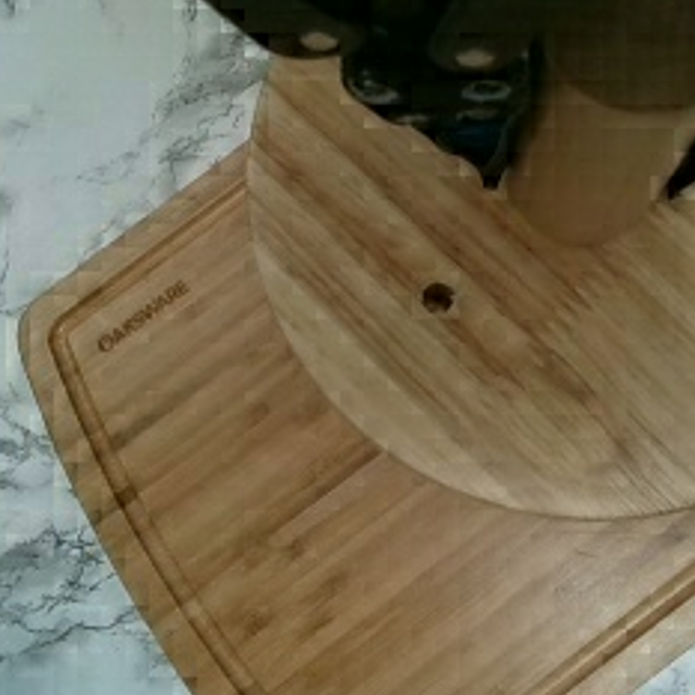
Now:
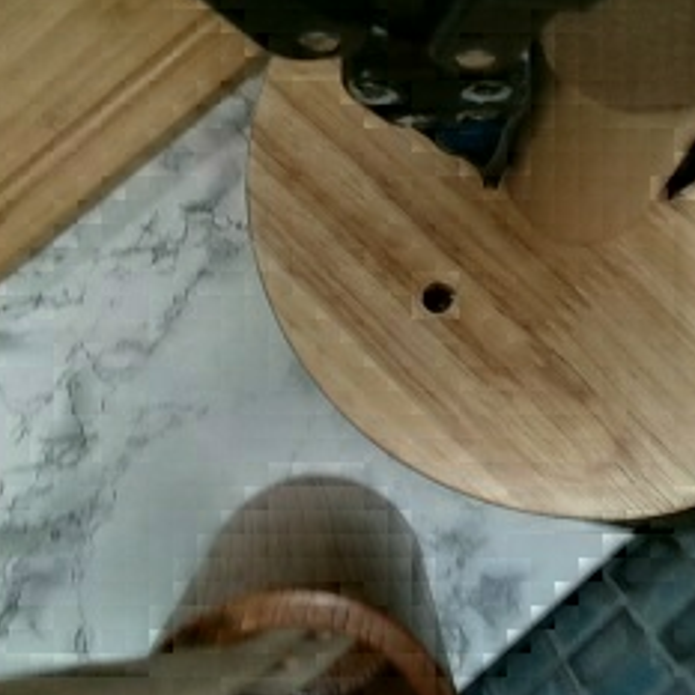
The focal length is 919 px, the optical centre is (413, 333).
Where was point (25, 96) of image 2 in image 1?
[472, 665]
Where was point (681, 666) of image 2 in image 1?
out of view
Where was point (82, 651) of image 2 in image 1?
out of view
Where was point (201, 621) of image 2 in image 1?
out of view
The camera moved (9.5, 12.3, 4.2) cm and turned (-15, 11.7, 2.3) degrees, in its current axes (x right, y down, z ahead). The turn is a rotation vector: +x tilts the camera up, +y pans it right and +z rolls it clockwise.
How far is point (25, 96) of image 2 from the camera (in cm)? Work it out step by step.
Same point in image 1: (472, 665)
Lens distortion: small
Without the rotation = (472, 665) rotated by (15, -11.7, -2.3) degrees = (292, 413)
Shift in y = 413 − 96 = 317 px
Pixels from centre = 413 − 333 = 80 px
Depth = (focal length × move down − pixels from centre × move ahead) ÷ shift = (919 × 12.3 − 80 × 4.2) ÷ 317 = (11303.7 − 336) ÷ 317 = 10967.7 ÷ 317 = 34.6 cm
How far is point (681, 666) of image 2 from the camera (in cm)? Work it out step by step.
Same point in image 1: out of view, so can't triangulate
Depth by eye ≈ 31.2 cm
